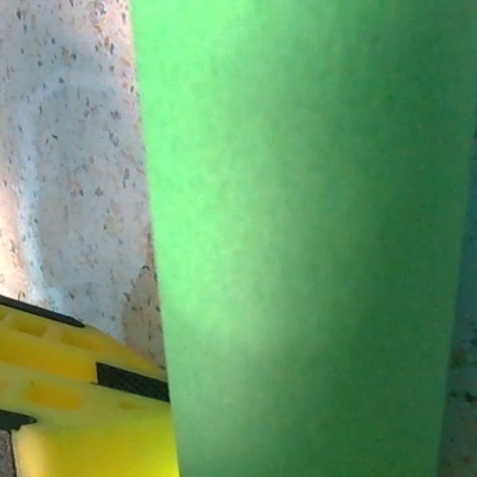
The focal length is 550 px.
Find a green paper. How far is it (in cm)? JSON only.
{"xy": [309, 101], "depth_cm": 4.3}
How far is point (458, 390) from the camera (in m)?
0.080
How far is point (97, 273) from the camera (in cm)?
14.4
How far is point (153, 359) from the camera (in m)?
0.135
